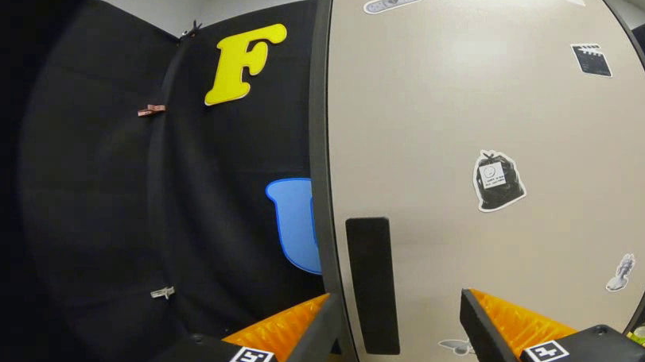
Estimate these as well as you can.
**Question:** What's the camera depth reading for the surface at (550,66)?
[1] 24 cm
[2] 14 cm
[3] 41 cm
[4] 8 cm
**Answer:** [2]

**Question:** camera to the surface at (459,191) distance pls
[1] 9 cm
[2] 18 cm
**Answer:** [2]

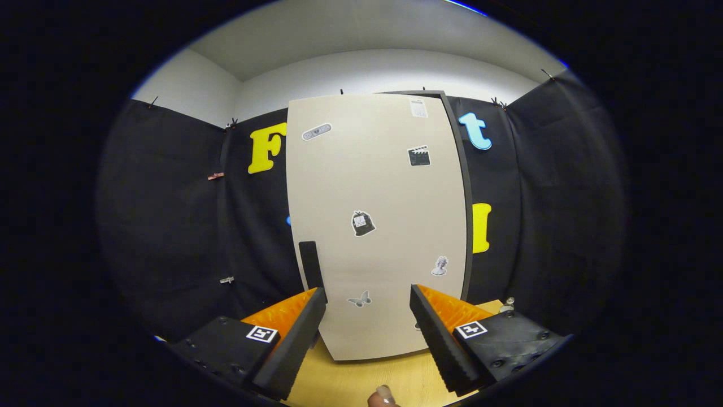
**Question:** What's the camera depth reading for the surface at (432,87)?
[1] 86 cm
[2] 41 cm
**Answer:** [1]

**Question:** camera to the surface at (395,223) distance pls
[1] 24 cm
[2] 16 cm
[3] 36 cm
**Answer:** [3]

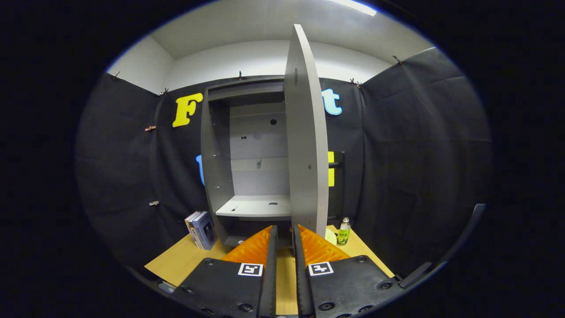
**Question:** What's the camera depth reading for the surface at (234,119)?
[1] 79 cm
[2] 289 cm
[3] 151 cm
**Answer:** [1]

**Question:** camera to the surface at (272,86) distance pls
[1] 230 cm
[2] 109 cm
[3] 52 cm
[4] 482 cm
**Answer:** [3]

